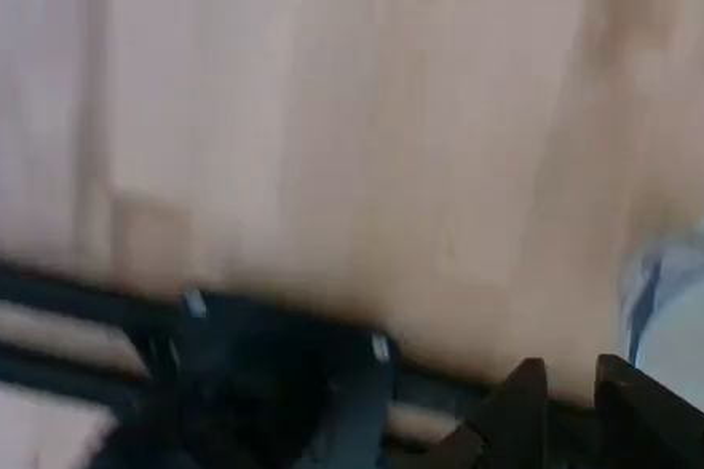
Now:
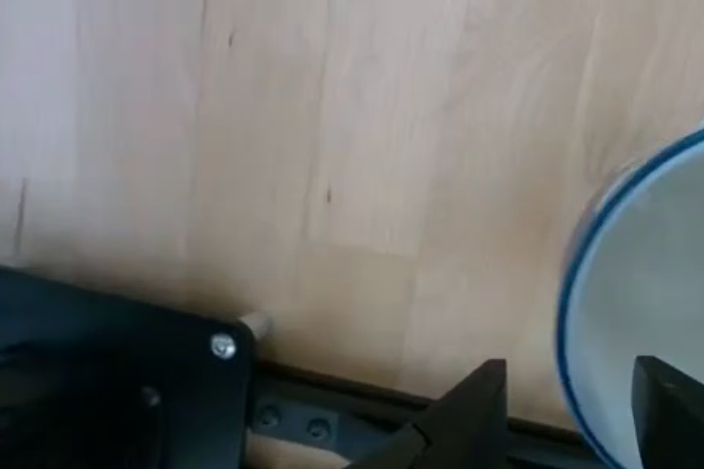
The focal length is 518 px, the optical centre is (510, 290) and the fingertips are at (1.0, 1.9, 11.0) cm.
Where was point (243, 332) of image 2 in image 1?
[392, 341]
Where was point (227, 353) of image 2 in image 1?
[385, 360]
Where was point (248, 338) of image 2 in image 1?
[395, 345]
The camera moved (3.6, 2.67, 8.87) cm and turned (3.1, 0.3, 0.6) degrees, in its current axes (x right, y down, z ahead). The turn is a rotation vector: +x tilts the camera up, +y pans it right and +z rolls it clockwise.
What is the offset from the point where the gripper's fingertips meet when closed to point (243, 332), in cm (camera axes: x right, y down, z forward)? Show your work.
In image 1: (392, 341)
Lens distortion: small
With the camera's turn undone = (392, 341) rotated by (-3.1, -0.3, -0.6) degrees = (389, 371)
Shift in x = 389 - 243 = 146 px
Pixels from centre = 389 - 510 = -121 px
Depth = (focal length · move right - pixels from centre · move ahead) / shift = (518 · 3.6 - (-121) · 8.87) / 146 = (1864.8 - (-1073.27)) / 146 = 2938.07 / 146 = 20.1 cm
Right of the camera = (x - centre x) · depth / focal length = (243 - 510) · 20.1 / 518 = -10.4 cm
Down from the camera = (y - centre y) · depth / focal length = (332 - 290) · 20.1 / 518 = 1.6 cm
From the fingertips = (right, down, depth) - fingertips = (-10.4, 1.6, 20.1) - (1.0, 1.9, 11.0) = (-11.4, -0.3, 9.1) cm
Would the fingertips close on that exact spot? no
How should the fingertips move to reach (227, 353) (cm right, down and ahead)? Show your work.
In image 1: (385, 360)
Lens distortion: small
With the camera's turn undone = (385, 360) rotated by (-3.1, -0.3, -0.6) degrees = (382, 390)
Shift in x = 382 - 227 = 155 px
Pixels from centre = 382 - 510 = -128 px
Depth = (focal length · move right - pixels from centre · move ahead) / shift = (518 · 3.6 - (-128) · 8.87) / 155 = (1864.8 - (-1135.36)) / 155 = 3000.16 / 155 = 19.4 cm
Right of the camera = (x - centre x) · depth / focal length = (227 - 510) · 19.4 / 518 = -10.6 cm
Down from the camera = (y - centre y) · depth / focal length = (353 - 290) · 19.4 / 518 = 2.4 cm
From the fingertips = (right, down, depth) - fingertips = (-10.6, 2.4, 19.4) - (1.0, 1.9, 11.0) = (-11.6, 0.5, 8.4) cm
Would the fingertips close on that exact spot? no
